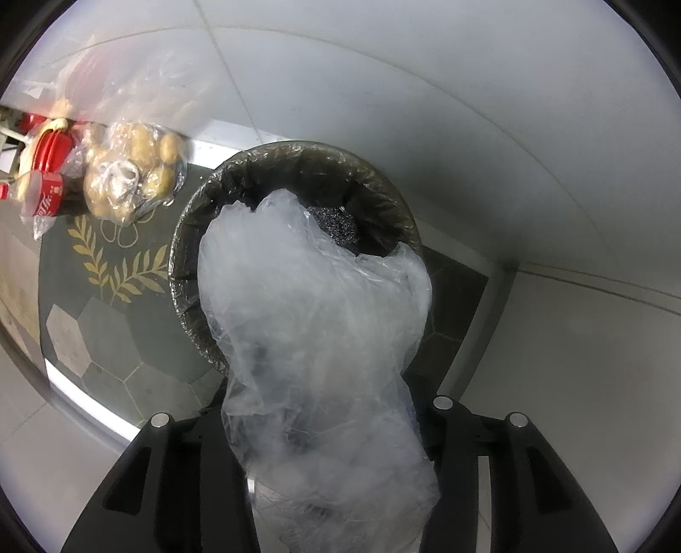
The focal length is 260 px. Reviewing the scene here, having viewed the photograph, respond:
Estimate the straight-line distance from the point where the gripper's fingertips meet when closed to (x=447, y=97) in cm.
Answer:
18.9

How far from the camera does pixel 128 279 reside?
1.600 ft

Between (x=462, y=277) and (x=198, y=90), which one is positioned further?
(x=462, y=277)

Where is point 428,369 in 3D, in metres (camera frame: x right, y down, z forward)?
(0.227, 0.207, 0.619)

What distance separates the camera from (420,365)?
24.10 inches

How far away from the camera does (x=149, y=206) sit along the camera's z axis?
1.439 ft

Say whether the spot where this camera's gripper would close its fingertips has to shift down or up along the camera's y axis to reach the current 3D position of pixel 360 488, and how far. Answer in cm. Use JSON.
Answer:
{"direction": "down", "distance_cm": 2.1}

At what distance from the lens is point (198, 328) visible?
254 millimetres

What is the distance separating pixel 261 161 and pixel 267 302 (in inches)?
7.64

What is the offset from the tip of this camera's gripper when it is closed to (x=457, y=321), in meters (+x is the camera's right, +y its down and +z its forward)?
(0.292, 0.046, 0.473)

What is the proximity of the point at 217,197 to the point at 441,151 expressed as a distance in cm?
23.2

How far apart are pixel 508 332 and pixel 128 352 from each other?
3.053ft

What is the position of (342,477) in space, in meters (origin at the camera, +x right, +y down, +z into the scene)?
(0.001, 0.055, 0.062)

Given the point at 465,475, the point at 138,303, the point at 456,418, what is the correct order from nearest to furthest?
the point at 465,475, the point at 456,418, the point at 138,303

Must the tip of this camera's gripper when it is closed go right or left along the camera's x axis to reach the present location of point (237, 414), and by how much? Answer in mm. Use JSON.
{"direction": "left", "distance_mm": 35}

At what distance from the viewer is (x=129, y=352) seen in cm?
51.8

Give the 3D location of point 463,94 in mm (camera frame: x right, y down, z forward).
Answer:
(84, -132, 126)

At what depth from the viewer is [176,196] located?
1.544 ft

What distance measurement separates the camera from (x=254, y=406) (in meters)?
0.08

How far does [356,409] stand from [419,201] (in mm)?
417

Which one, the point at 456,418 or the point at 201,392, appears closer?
the point at 456,418

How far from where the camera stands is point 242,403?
3.03 inches

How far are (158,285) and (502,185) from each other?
0.66m

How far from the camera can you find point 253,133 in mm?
351

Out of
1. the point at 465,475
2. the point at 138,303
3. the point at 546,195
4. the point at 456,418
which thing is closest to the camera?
the point at 465,475

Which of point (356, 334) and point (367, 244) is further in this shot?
point (367, 244)

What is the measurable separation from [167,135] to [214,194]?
1.179ft
